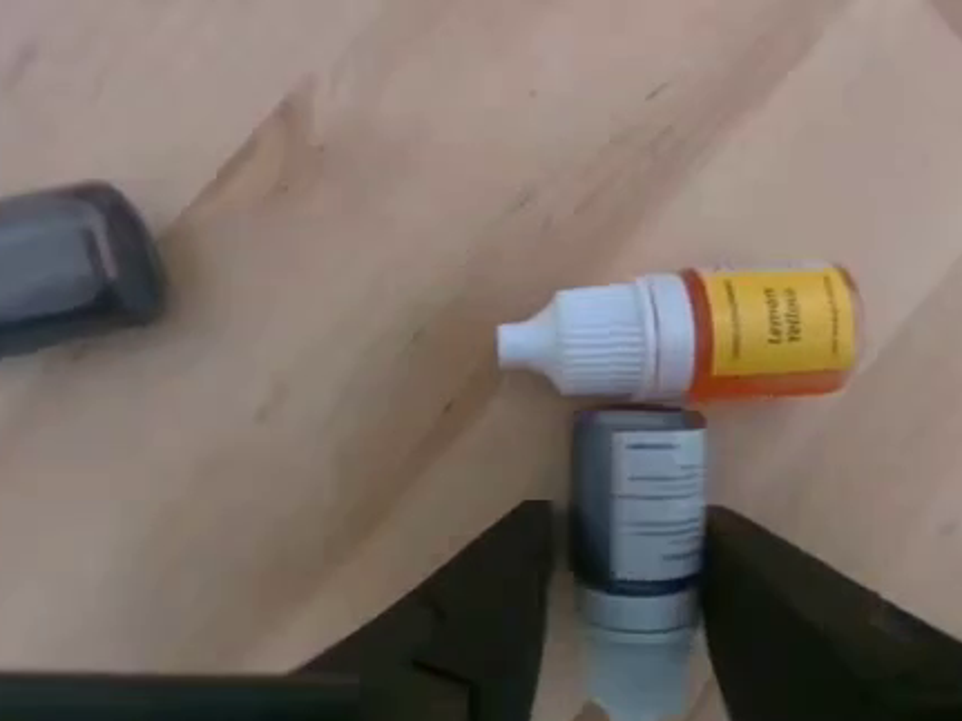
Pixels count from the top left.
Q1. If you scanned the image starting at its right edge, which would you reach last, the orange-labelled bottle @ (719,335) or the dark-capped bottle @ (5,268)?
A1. the dark-capped bottle

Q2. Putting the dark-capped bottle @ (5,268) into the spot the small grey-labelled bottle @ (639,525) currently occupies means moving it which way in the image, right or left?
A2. right

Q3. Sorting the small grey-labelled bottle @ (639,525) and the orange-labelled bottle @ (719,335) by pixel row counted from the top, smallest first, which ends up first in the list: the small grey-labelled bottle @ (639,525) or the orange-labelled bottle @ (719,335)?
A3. the orange-labelled bottle

